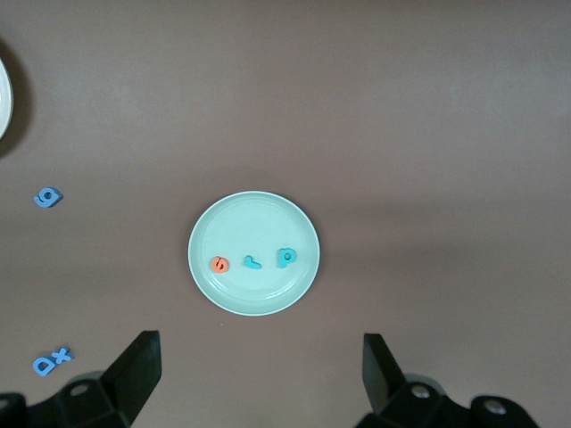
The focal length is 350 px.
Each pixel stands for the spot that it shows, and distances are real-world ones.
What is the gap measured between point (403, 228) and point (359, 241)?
0.074 meters

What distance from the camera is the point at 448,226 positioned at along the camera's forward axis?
0.557 metres

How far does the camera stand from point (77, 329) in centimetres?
56.0

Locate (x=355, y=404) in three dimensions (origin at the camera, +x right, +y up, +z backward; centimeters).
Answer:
(12.2, -34.0, -61.6)

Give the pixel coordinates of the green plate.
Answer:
[259,299]

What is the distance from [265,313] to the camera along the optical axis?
542 millimetres

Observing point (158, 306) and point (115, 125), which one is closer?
point (115, 125)

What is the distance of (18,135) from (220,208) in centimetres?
30.8

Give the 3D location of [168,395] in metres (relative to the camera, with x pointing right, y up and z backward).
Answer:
(-0.208, -0.313, -0.595)

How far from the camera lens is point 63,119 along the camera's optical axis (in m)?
0.493

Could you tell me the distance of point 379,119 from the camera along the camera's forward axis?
20.31 inches

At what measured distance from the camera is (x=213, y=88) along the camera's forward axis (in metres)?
0.495

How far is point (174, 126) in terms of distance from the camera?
50.2 centimetres

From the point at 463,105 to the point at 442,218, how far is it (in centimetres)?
17.5

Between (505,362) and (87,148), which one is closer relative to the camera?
(87,148)

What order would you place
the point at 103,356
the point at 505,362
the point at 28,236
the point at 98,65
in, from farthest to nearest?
the point at 505,362
the point at 103,356
the point at 28,236
the point at 98,65

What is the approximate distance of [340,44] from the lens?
492 millimetres

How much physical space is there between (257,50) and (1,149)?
398mm
